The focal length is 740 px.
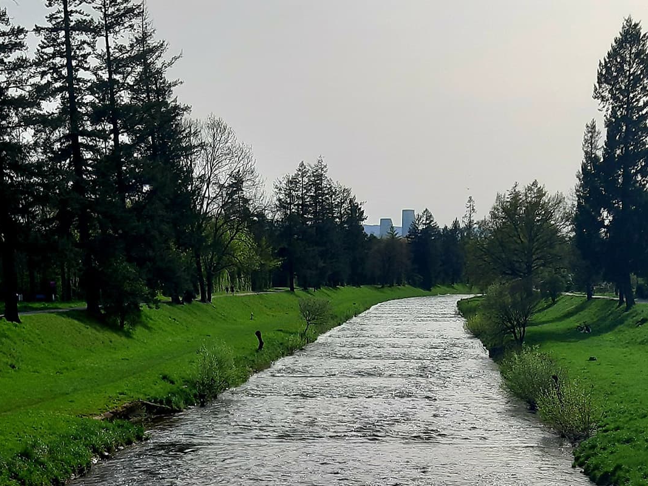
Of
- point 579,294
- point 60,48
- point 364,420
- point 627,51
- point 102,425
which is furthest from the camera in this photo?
point 579,294

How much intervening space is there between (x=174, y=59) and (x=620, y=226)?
118 feet

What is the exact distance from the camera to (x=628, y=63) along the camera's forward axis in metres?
57.4

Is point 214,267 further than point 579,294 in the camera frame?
No

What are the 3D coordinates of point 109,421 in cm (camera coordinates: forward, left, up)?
(2369, 689, -573)

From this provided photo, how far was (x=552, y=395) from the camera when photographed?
27.0m

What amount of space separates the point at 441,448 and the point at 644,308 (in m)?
33.6

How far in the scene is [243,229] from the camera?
73895 mm

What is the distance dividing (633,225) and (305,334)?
85.7ft

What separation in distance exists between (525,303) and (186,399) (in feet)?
82.1

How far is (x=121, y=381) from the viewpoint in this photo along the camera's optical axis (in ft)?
96.1

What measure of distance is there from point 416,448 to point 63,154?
93.1 feet

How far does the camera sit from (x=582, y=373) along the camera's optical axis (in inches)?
1325

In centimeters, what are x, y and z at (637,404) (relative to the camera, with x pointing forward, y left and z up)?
(2521, -1045, -540)

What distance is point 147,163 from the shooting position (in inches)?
1880

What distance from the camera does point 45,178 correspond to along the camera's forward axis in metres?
34.9

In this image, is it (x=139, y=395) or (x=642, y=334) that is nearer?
(x=139, y=395)

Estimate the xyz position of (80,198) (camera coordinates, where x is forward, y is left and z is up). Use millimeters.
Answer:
(38835, 12845, 2352)

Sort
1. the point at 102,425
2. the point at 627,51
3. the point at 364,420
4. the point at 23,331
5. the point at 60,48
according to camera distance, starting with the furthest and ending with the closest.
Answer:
1. the point at 627,51
2. the point at 60,48
3. the point at 23,331
4. the point at 364,420
5. the point at 102,425

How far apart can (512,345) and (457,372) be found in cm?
775

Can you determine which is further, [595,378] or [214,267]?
[214,267]

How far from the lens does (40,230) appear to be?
122 ft

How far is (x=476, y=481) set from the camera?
19616 mm
